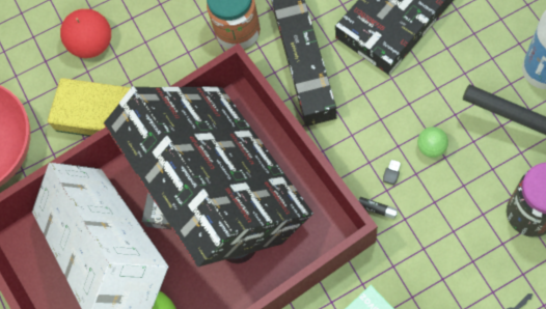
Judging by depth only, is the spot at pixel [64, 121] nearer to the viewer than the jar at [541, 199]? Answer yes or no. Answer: No
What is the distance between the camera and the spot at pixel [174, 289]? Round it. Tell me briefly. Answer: Estimated at 1.07 metres.
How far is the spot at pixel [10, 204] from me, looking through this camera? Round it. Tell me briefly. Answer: Depth: 1.08 metres.
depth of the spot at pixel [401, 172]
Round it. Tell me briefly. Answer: The spot at pixel [401, 172] sits about 1.10 metres away.
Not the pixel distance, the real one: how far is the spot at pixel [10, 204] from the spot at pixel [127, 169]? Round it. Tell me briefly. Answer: Looks like 0.15 metres.
